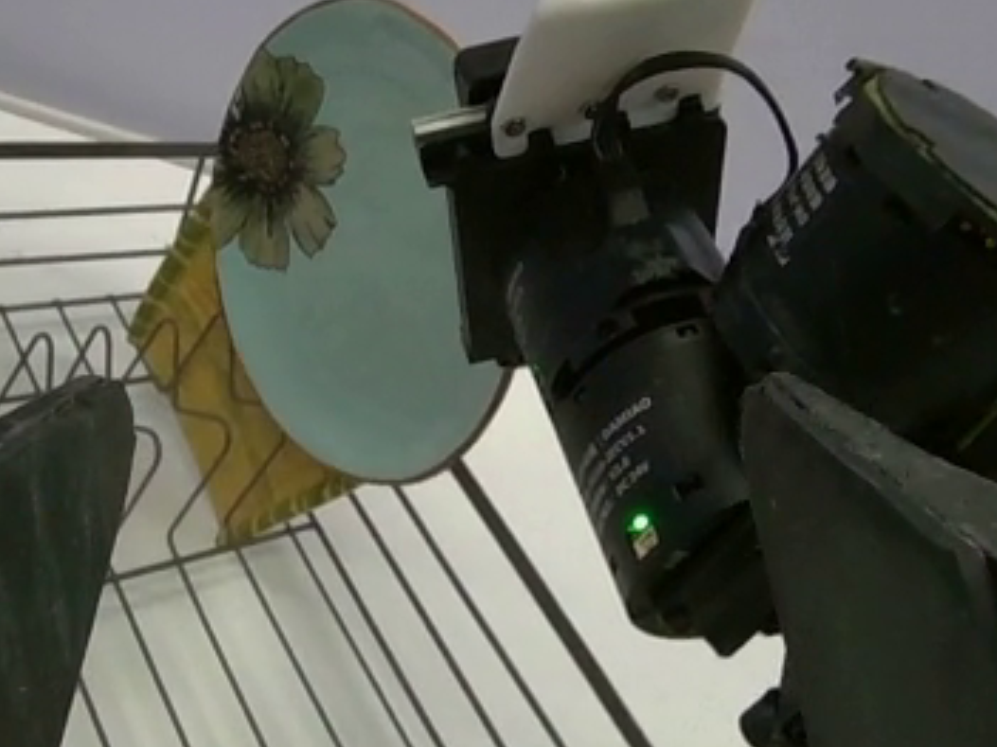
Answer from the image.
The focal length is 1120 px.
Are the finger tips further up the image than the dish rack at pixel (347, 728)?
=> Yes.
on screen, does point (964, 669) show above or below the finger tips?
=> Below.
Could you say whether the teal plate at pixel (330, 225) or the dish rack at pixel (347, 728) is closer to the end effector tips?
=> The teal plate.
